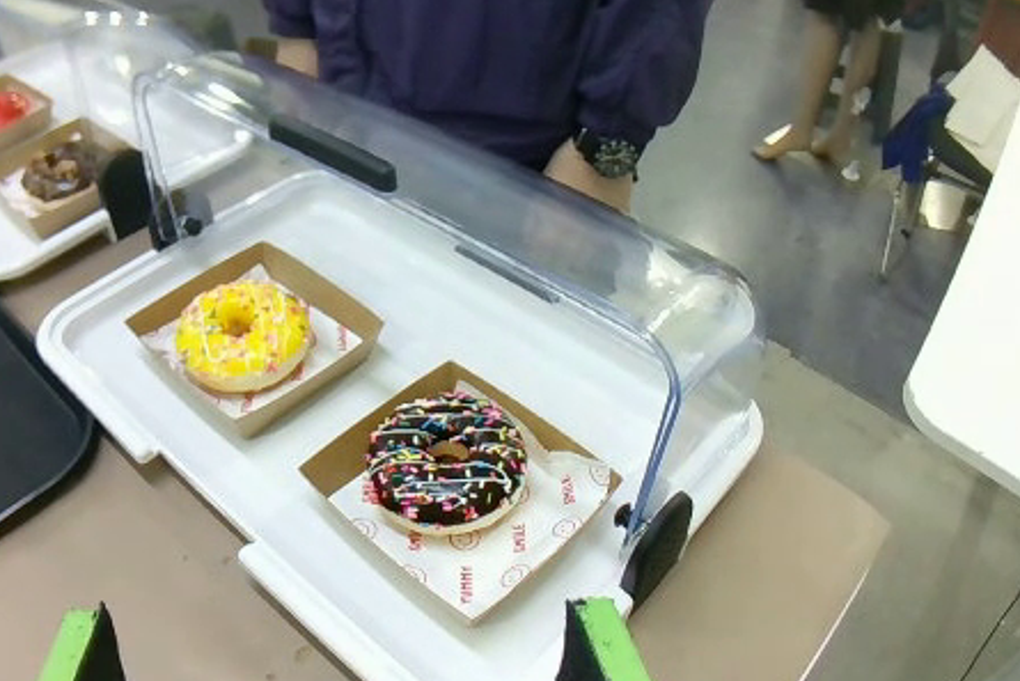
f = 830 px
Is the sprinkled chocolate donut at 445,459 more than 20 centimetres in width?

No.

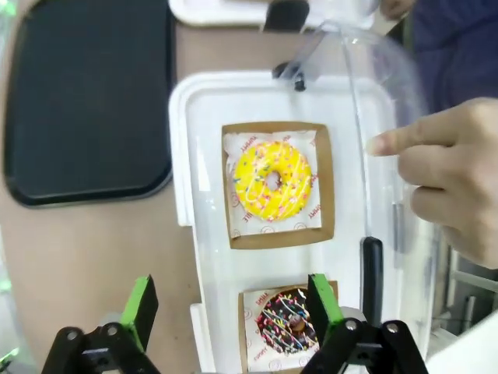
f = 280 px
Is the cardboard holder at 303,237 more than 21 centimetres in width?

No.

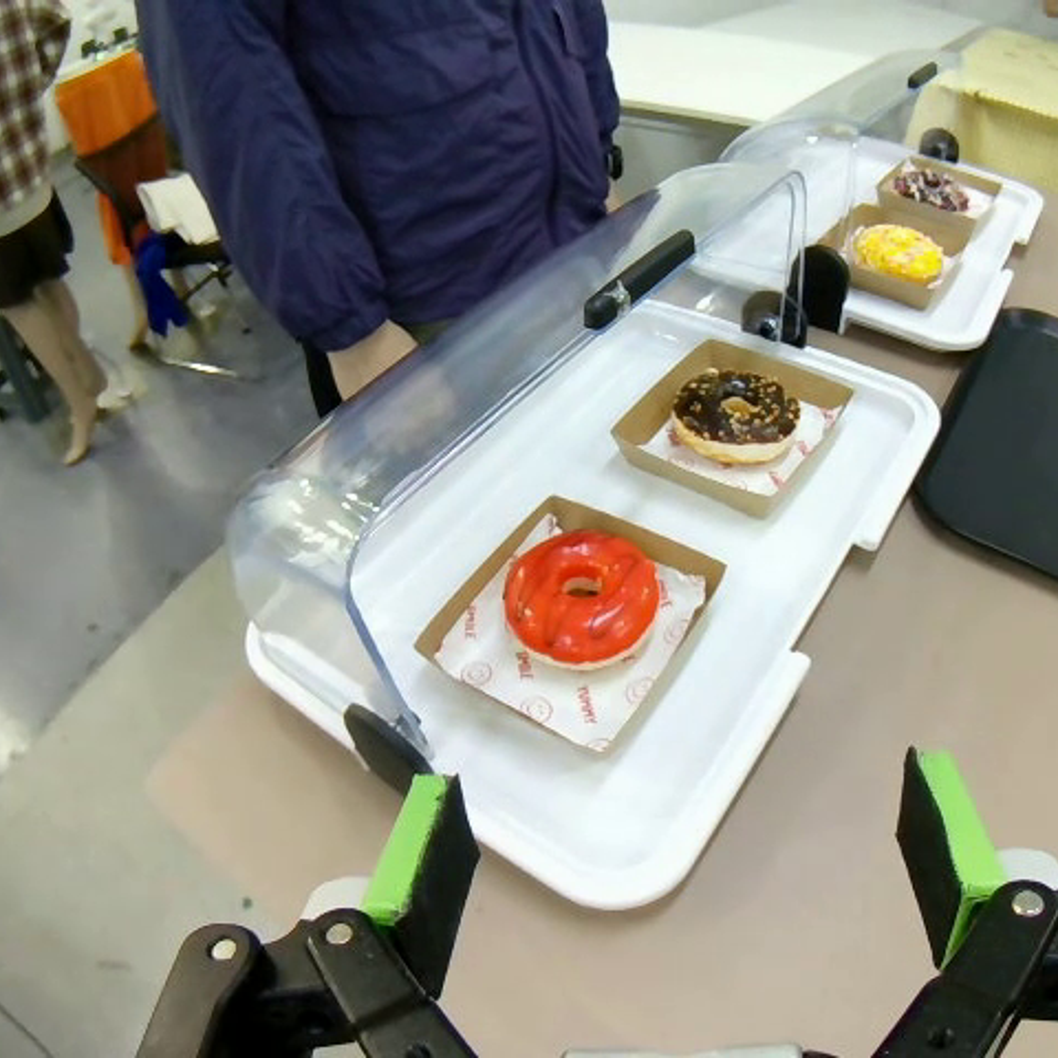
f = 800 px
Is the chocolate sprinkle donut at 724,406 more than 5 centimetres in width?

Yes.

